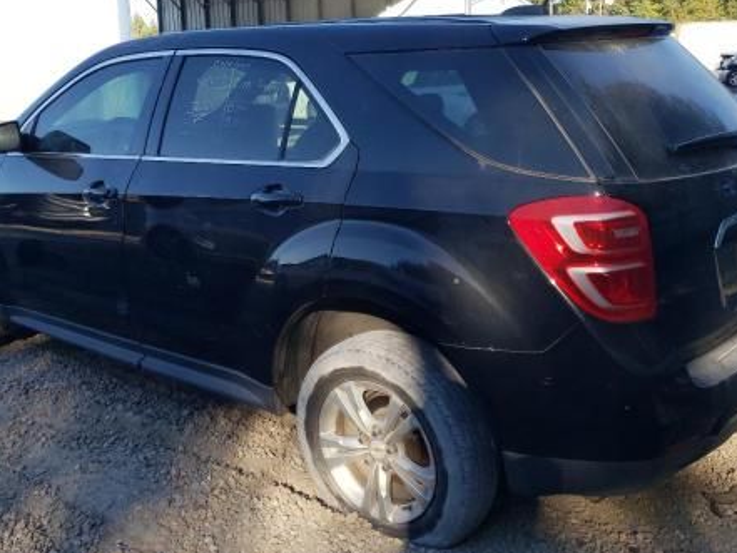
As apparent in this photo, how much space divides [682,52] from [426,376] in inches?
63.4

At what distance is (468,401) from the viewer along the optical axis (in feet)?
8.64

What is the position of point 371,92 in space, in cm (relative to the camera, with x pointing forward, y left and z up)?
(281, -1, 63)

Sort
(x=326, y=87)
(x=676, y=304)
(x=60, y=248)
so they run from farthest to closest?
(x=60, y=248) > (x=326, y=87) > (x=676, y=304)

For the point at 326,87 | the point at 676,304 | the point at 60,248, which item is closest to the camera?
the point at 676,304

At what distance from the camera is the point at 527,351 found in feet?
8.09

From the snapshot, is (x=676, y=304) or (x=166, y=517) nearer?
(x=676, y=304)

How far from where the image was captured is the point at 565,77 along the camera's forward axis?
100 inches

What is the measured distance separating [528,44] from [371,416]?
1.35 metres

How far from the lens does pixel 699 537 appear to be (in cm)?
289

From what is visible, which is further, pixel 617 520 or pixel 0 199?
pixel 0 199

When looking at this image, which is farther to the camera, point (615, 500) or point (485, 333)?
point (615, 500)

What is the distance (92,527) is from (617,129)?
7.54ft

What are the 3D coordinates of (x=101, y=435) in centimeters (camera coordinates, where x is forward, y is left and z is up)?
(375, 121, -72)

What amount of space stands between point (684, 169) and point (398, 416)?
47.6 inches

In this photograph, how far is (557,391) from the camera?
2462 millimetres

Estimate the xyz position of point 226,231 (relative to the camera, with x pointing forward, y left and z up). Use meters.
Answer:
(3.07, 0.53, 0.17)

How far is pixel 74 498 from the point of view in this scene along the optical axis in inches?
128

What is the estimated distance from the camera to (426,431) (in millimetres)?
2697

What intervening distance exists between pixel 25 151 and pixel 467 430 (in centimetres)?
271

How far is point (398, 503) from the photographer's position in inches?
116

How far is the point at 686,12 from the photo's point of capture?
186 ft

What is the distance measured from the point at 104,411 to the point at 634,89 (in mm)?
2782
